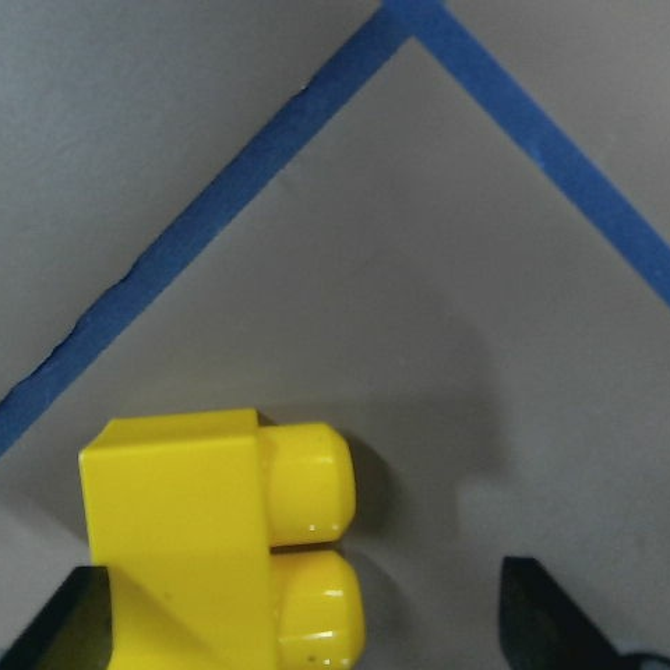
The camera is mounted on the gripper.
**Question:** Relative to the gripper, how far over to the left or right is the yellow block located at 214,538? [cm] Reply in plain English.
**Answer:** For the fingers to line up with the yellow block located at 214,538, the hand should shift 2.1 cm left.

